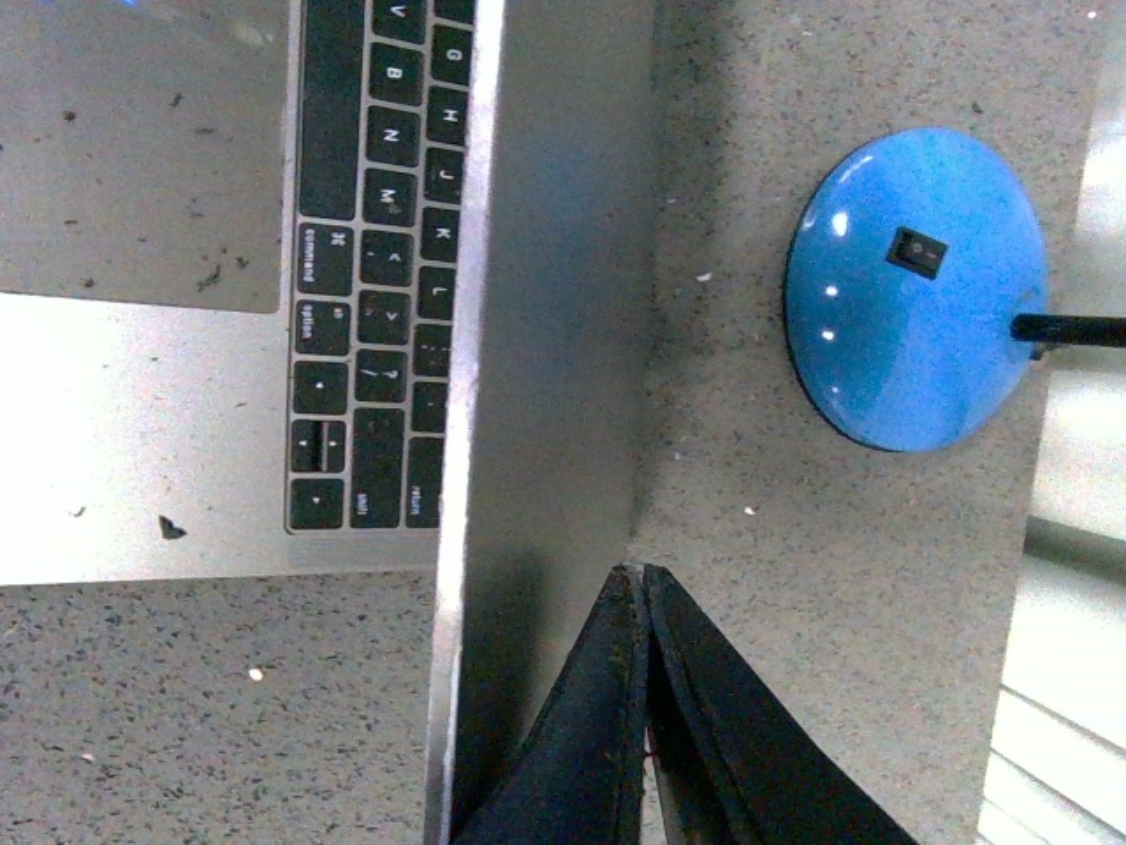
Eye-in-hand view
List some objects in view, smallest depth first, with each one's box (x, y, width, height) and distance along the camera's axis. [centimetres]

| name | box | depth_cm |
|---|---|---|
| silver laptop | [0, 0, 658, 841] | 21.9 |
| blue round lid | [785, 129, 262, 322] | 27.2 |

